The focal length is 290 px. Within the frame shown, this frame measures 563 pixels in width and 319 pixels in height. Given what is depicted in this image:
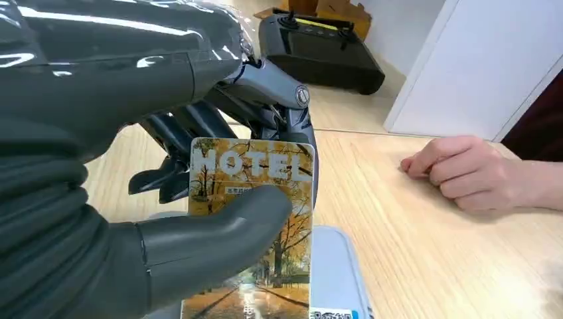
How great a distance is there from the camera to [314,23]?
50.0cm

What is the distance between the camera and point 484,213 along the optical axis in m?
0.28

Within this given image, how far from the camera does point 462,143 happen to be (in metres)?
0.27

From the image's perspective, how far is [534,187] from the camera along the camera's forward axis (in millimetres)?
278

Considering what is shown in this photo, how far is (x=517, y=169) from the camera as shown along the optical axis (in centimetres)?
27.3

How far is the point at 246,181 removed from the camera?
12.3cm

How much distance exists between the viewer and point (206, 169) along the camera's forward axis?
0.12 metres

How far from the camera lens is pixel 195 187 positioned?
124 millimetres

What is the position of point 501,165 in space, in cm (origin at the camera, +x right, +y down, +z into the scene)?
(20.2, 0.4, 26.0)

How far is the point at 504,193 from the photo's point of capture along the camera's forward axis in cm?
25.7

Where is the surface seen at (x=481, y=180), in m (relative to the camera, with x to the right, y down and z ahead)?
(0.180, 0.017, 0.255)

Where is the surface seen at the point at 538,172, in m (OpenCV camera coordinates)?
(0.254, 0.011, 0.281)
